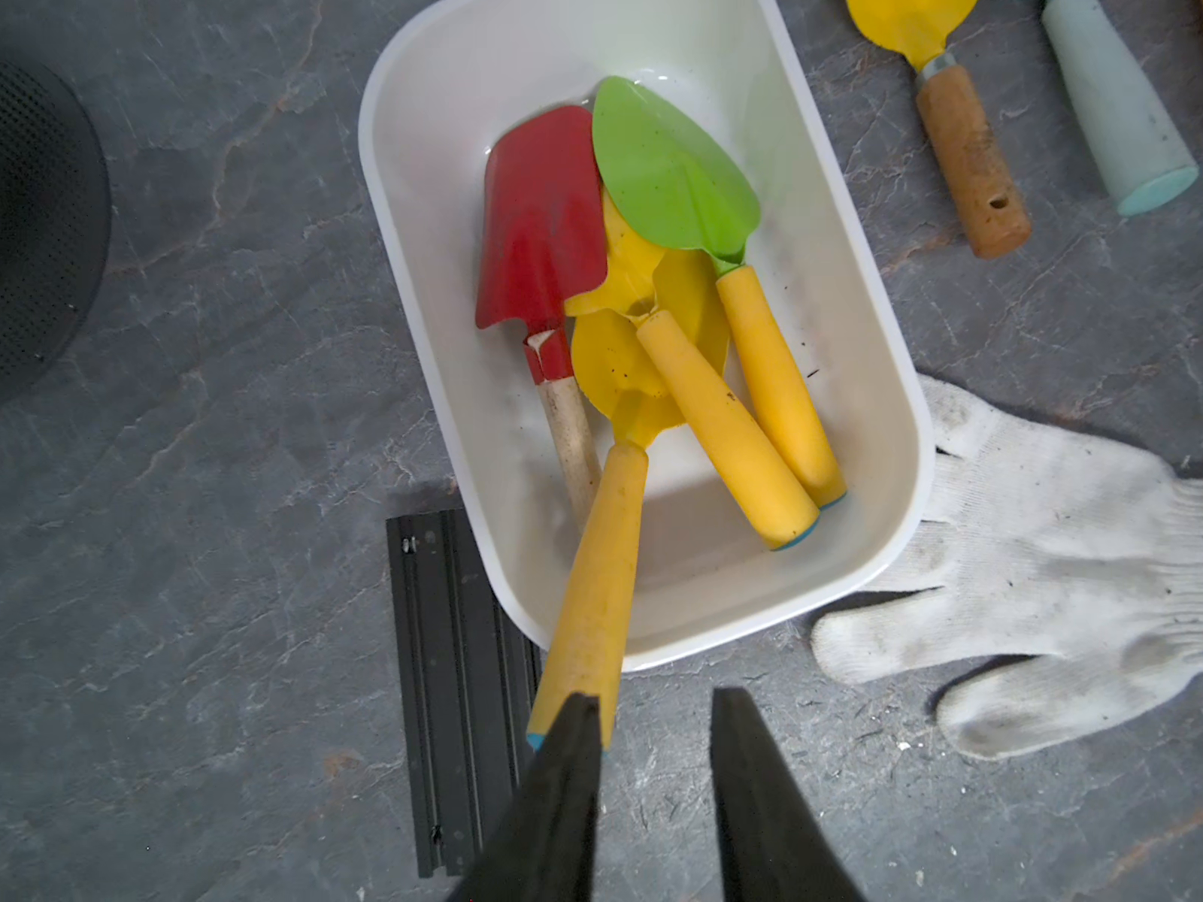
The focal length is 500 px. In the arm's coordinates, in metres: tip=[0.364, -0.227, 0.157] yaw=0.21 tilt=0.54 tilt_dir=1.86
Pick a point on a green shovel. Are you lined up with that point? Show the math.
Green shovel: pixel (683, 195)
Going straight down, the gripper lands at: (664, 573)
Gap right in the image ~ 0.010 m
Gap up in the image ~ 0.153 m
Image right, in the arm's axes = (cos(yaw), sin(yaw)) = (cos(0.21), sin(0.21)) = (0.978, 0.208)
Image up, in the arm's axes = (-sin(yaw), cos(yaw)) = (-0.208, 0.978)
Move = gap right * image right + gap up * image up = 0.010 * (0.978, 0.208) + 0.153 * (-0.208, 0.978) = (-0.022, 0.152) m
Target = tip + move = (0.364, -0.227) + (-0.022, 0.152) = (0.342, -0.075) m
Length of the move = sqrt((-0.022)**2 + 0.152**2) = 0.154 m
Lined up (within 0.02 m)? 0.154 >= 0.02, so no
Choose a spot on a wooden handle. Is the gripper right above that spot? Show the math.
Wooden handle: pixel (954, 117)
Going straight down, the gripper lands at: (664, 573)
Gap right in the image ~ 0.131 m
Gap up in the image ~ 0.191 m
Image right, in the arm's axes = (cos(yaw), sin(yaw)) = (cos(0.21), sin(0.21)) = (0.978, 0.208)
Image up, in the arm's axes = (-sin(yaw), cos(yaw)) = (-0.208, 0.978)
Move = gap right * image right + gap up * image up = 0.131 * (0.978, 0.208) + 0.191 * (-0.208, 0.978) = (0.088, 0.214) m
Target = tip + move = (0.364, -0.227) + (0.088, 0.214) = (0.452, -0.013) m
Length of the move = sqrt(0.088**2 + 0.214**2) = 0.231 m
Lined up (within 0.02 m)? 0.231 >= 0.02, so no
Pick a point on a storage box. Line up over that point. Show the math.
Storage box: pixel (483, 61)
Going straight down, the gripper lands at: (664, 573)
Gap right in the image ~ -0.071 m
Gap up in the image ~ 0.201 m
Image right, in the arm's axes = (cos(yaw), sin(yaw)) = (cos(0.21), sin(0.21)) = (0.978, 0.208)
Image up, in the arm's axes = (-sin(yaw), cos(yaw)) = (-0.208, 0.978)
Move = gap right * image right + gap up * image up = -0.071 * (0.978, 0.208) + 0.201 * (-0.208, 0.978) = (-0.111, 0.182) m
Target = tip + move = (0.364, -0.227) + (-0.111, 0.182) = (0.253, -0.045) m
Length of the move = sqrt((-0.111)**2 + 0.182**2) = 0.213 m
Lined up to begin with (within 0.02 m)? 0.213 >= 0.02, so no
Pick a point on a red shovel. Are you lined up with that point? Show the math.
Red shovel: pixel (543, 258)
Going straight down, the gripper lands at: (664, 573)
Gap right in the image ~ -0.050 m
Gap up in the image ~ 0.131 m
Image right, in the arm's axes = (cos(yaw), sin(yaw)) = (cos(0.21), sin(0.21)) = (0.978, 0.208)
Image up, in the arm's axes = (-sin(yaw), cos(yaw)) = (-0.208, 0.978)
Move = gap right * image right + gap up * image up = -0.050 * (0.978, 0.208) + 0.131 * (-0.208, 0.978) = (-0.076, 0.118) m
Target = tip + move = (0.364, -0.227) + (-0.076, 0.118) = (0.288, -0.109) m
Length of the move = sqrt((-0.076)**2 + 0.118**2) = 0.140 m
Lined up (within 0.02 m)? 0.140 >= 0.02, so no
